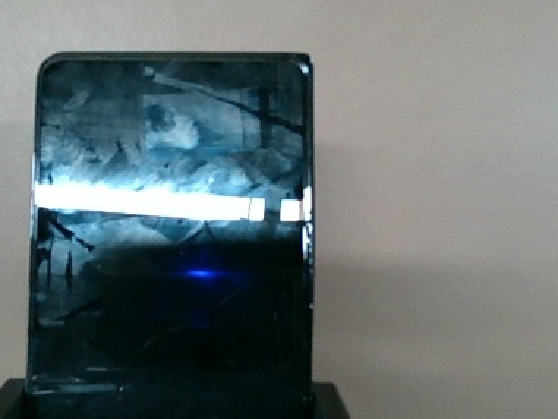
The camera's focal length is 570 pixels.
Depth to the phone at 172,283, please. 0.141 metres
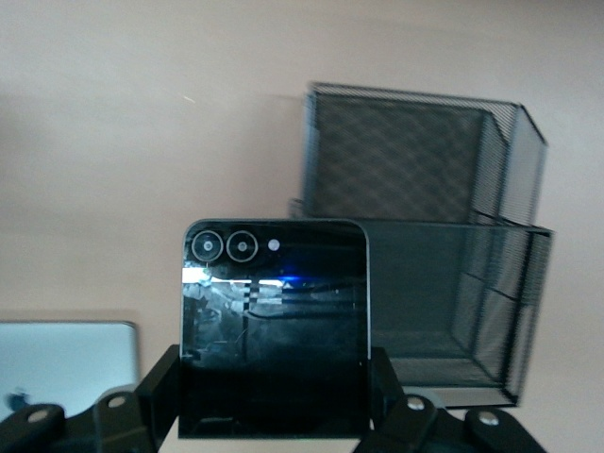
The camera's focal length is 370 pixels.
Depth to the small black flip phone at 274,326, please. 0.145 metres
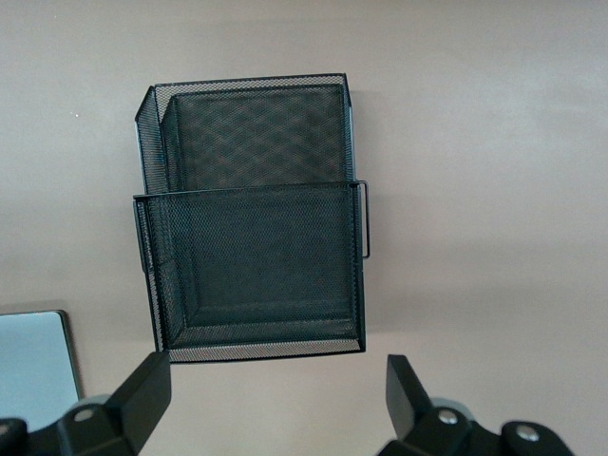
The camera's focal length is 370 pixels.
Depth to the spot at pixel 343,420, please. 0.613 metres
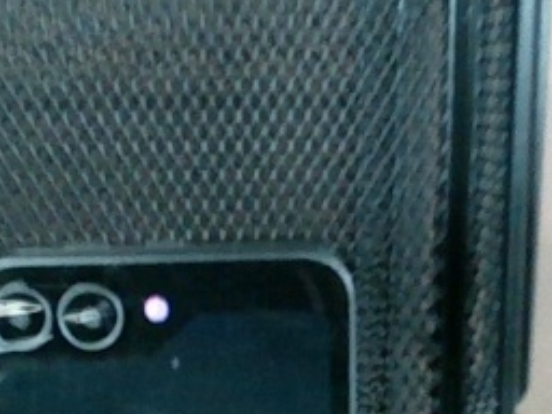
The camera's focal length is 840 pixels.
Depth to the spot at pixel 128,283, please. 0.152 metres
